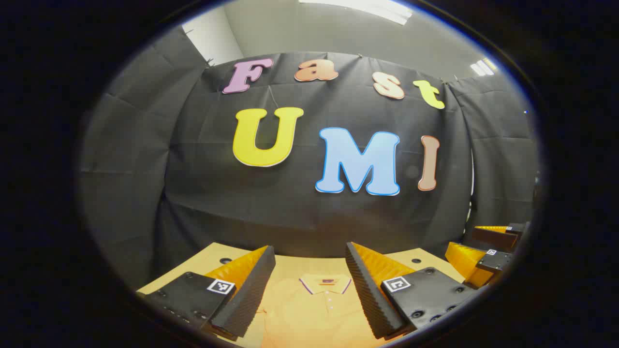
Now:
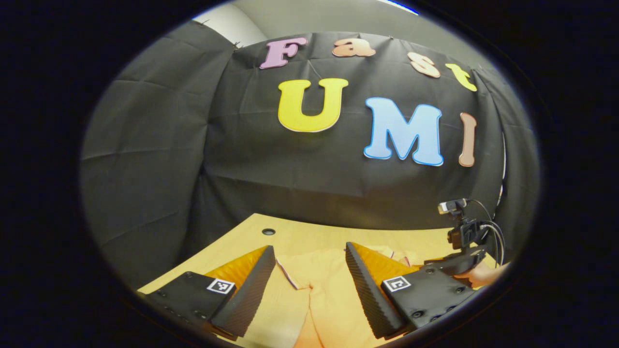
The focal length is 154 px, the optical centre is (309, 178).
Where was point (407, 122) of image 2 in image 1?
[361, 152]
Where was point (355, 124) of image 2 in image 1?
[308, 157]
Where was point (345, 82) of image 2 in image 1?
[300, 111]
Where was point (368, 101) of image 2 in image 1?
[322, 132]
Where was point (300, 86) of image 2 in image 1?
[256, 115]
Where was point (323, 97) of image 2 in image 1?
[277, 128]
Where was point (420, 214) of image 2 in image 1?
[378, 242]
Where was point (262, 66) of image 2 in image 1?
[224, 91]
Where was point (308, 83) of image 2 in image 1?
[264, 112]
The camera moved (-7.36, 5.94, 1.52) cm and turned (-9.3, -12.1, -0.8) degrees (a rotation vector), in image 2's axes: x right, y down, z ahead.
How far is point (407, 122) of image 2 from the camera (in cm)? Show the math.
Same point in image 1: (361, 152)
Lens distortion: too large to triangulate
Depth ≈ 57.9 cm
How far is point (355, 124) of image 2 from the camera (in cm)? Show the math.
Same point in image 1: (308, 157)
Lens distortion: too large to triangulate
Depth ≈ 64.2 cm
